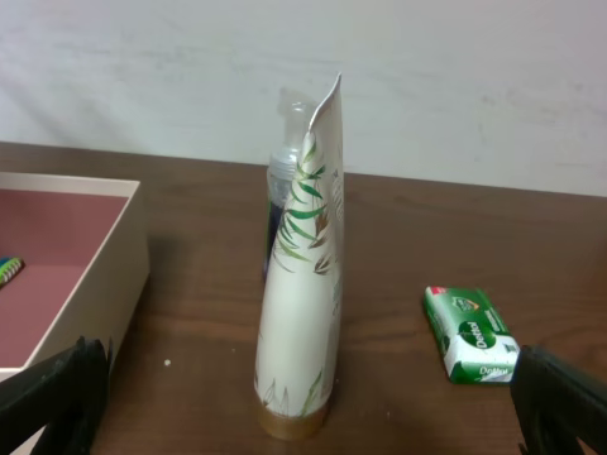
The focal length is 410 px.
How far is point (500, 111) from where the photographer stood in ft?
1.885

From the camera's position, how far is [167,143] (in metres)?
0.597

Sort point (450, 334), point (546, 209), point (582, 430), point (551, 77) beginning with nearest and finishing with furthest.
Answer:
point (582, 430) → point (450, 334) → point (551, 77) → point (546, 209)

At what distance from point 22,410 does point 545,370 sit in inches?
3.85

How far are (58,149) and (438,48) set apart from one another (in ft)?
1.799

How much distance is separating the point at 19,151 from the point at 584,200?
84.7 centimetres

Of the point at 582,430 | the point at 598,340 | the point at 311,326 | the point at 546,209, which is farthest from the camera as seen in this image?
the point at 546,209

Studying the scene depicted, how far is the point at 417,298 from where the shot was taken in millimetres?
390

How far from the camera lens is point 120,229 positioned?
0.952 feet

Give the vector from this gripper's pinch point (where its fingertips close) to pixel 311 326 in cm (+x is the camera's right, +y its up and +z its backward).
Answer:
(0.3, -1.7, -11.7)

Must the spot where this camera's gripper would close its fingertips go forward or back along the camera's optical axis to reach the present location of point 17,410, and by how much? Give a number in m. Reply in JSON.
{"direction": "back", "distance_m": 0.027}

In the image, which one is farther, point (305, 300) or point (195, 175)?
point (195, 175)

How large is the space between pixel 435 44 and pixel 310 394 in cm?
47.4

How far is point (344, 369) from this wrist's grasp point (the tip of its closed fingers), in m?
0.229

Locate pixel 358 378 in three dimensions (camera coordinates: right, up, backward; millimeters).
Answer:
(41, -112, -305)

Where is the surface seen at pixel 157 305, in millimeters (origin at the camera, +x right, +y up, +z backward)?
(-123, -66, -349)

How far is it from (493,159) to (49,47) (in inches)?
24.90

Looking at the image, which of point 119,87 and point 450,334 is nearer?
point 450,334

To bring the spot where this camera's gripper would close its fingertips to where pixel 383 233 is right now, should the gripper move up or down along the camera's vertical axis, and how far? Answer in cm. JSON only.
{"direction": "up", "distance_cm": 2.8}

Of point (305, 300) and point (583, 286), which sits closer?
point (305, 300)

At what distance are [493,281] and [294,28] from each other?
38.4 cm

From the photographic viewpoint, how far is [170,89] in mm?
555

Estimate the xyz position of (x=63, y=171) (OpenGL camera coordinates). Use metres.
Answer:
(-0.315, 0.074, -0.540)

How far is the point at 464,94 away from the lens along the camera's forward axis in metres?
0.561

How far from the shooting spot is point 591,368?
33.4 centimetres

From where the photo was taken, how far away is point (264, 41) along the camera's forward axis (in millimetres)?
524

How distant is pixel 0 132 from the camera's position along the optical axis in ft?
1.921
